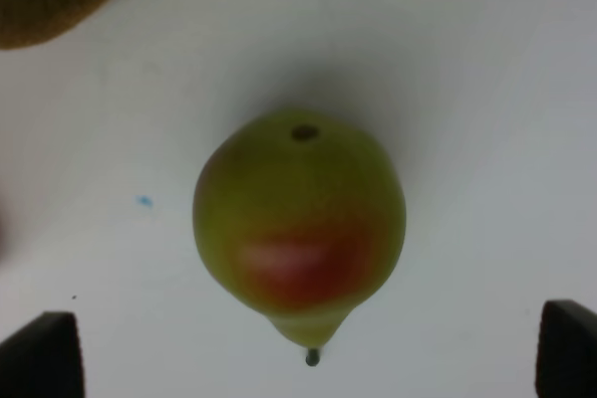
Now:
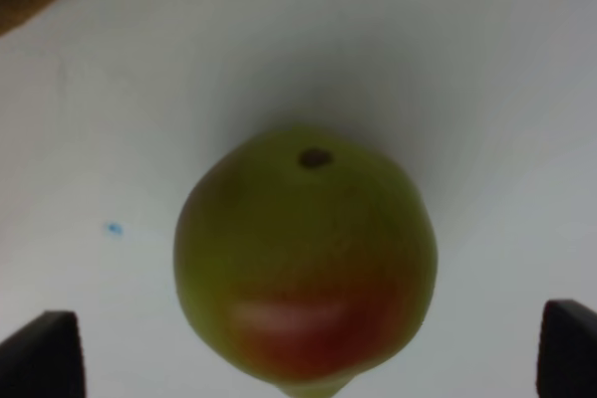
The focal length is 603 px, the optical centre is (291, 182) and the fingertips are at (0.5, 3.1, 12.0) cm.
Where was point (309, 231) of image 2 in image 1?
[298, 189]
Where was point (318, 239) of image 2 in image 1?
[305, 195]
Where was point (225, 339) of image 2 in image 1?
[232, 275]
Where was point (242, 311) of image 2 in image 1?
[245, 251]
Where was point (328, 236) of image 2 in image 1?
[313, 193]
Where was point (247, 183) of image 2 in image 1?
[249, 151]
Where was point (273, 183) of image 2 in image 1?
[269, 151]
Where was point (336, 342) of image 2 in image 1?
[320, 276]
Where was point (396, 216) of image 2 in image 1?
[370, 178]
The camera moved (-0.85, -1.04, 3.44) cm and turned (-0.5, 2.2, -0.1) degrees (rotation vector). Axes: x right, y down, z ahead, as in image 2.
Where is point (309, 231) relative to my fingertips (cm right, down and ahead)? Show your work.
Same point in image 1: (298, 189)
Lens distortion: small
With the camera's turn undone = (298, 189) rotated by (0.5, -2.2, 0.1) degrees = (275, 184)
Disparity in y = 184 - 231 = -47 px
Pixels from centre = 184 - 182 = 2 px
Depth = (focal length * move down - pixels from centre * move ahead) / disparity = (603 * (-1.04) - 2 * 3.44) / (-47) = (-627.12 - 6.88) / (-47) = -634 / (-47) = 13.5 cm
Right of the camera = (x - centre x) * depth / focal length = (309 - 291) * 13.5 / 603 = 0.4 cm
Down from the camera = (y - centre y) * depth / focal length = (231 - 182) * 13.5 / 603 = 1.1 cm
From the fingertips = (right, down, depth) - fingertips = (0.4, 1.1, 13.5) - (0.5, 3.1, 12.0) = (-0.1, -2.0, 1.5) cm
Would closing now pinch that exact spot? no
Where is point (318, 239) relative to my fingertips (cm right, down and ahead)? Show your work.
Same point in image 1: (305, 195)
Lens distortion: small
With the camera's turn undone = (305, 195) rotated by (0.5, -2.2, 0.1) degrees = (282, 190)
Disparity in y = 190 - 239 = -49 px
Pixels from centre = 190 - 182 = 8 px
Depth = (focal length * move down - pixels from centre * move ahead) / disparity = (603 * (-1.04) - 8 * 3.44) / (-49) = (-627.12 - 27.52) / (-49) = -654.64 / (-49) = 13.4 cm
Right of the camera = (x - centre x) * depth / focal length = (318 - 291) * 13.4 / 603 = 0.6 cm
Down from the camera = (y - centre y) * depth / focal length = (239 - 182) * 13.4 / 603 = 1.3 cm
From the fingertips = (right, down, depth) - fingertips = (0.6, 1.3, 13.4) - (0.5, 3.1, 12.0) = (0.1, -1.8, 1.4) cm
Would closing now pinch that exact spot? no
